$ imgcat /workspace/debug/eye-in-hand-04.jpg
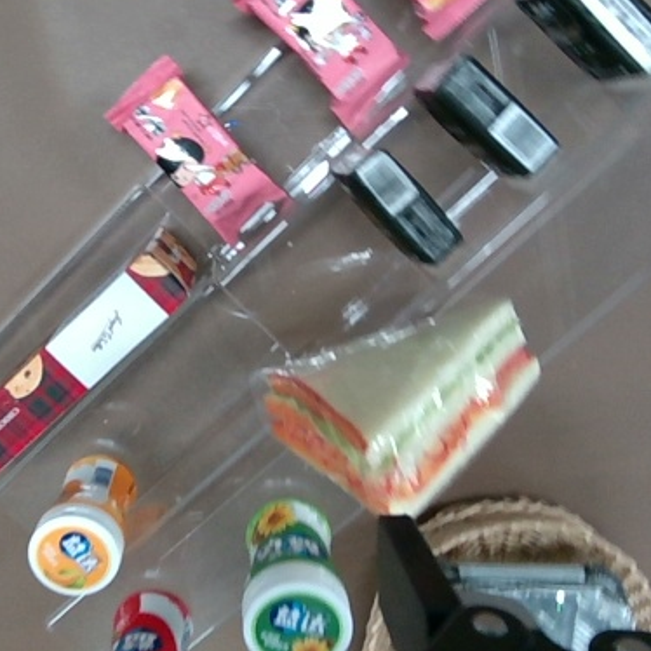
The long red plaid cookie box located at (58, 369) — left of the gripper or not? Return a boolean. true
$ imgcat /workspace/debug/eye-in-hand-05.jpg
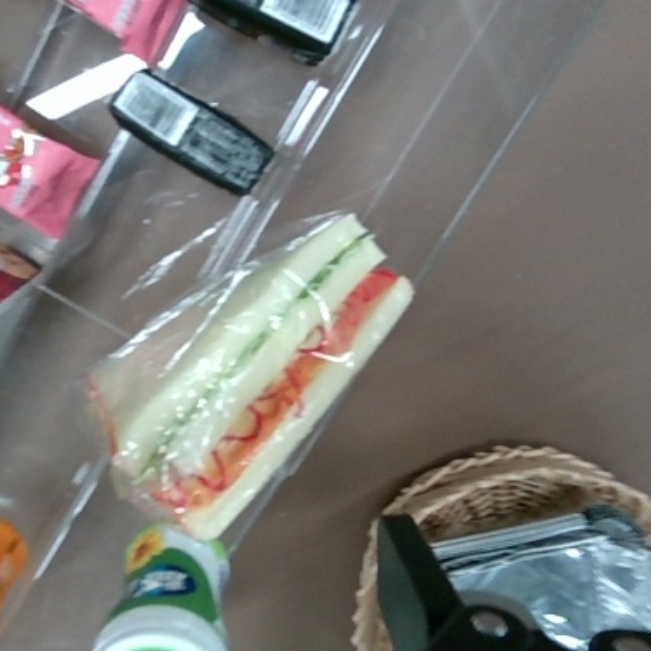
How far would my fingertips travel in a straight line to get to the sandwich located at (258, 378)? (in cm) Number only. 8.6
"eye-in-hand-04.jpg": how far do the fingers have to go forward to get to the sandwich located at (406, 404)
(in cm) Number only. 14.4
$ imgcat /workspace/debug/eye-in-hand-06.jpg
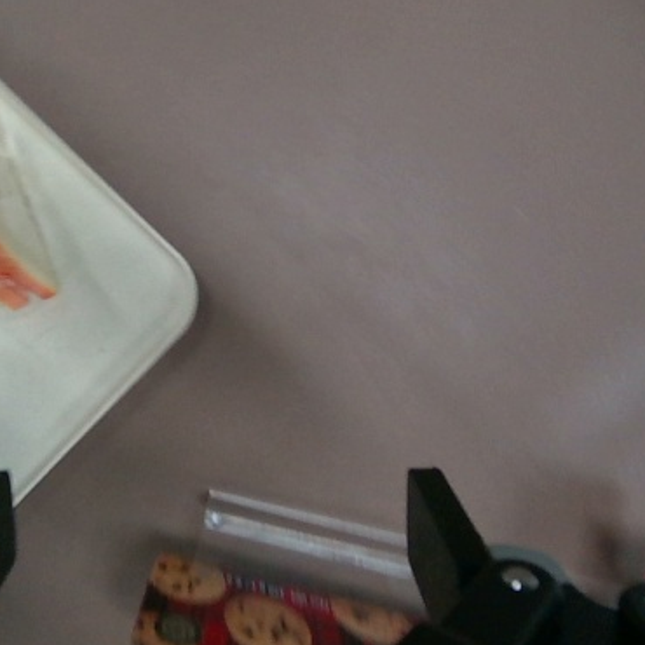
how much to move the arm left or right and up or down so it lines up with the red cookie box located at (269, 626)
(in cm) 1.4 to the right, then 17.6 down
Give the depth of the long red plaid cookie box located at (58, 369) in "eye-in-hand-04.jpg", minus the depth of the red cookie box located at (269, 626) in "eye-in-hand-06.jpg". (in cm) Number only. 7.7
